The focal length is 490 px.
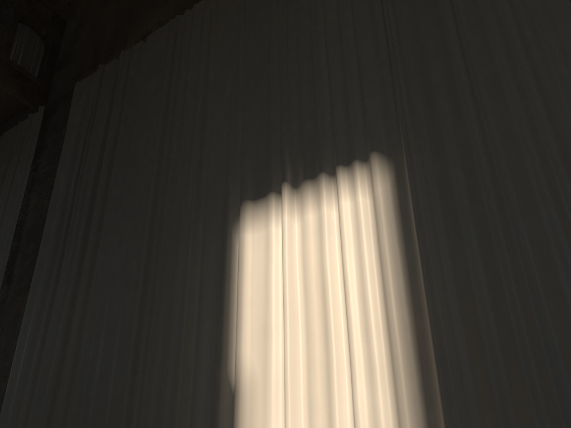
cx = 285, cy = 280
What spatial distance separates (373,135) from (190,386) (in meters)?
3.22

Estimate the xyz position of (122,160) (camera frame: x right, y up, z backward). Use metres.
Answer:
(-2.48, 1.83, -7.46)

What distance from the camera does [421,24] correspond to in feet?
16.8

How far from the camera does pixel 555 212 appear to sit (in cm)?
374

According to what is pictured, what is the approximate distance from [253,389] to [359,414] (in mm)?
1157

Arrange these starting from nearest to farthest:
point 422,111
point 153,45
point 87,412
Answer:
point 422,111, point 87,412, point 153,45

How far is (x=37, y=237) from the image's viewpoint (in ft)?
27.8

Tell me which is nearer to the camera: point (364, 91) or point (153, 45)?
point (364, 91)

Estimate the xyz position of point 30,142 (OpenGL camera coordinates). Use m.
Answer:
(-4.99, 2.70, -9.60)

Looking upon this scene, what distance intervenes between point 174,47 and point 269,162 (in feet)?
11.7

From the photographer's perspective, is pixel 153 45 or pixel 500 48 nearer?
pixel 500 48

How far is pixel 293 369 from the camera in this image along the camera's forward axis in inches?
176

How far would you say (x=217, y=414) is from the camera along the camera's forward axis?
4757mm

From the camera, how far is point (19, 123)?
10247 millimetres

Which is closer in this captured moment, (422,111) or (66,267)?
(422,111)

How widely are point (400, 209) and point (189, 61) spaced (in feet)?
15.5

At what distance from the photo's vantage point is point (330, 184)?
511 centimetres

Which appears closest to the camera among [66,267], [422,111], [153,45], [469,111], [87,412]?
[469,111]

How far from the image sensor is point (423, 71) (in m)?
4.91

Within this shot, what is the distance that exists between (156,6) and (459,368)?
8675 millimetres

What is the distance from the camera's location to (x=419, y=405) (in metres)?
3.80

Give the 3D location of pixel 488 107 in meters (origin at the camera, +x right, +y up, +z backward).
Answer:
(1.83, 1.56, -4.41)

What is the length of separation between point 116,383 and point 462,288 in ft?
13.2
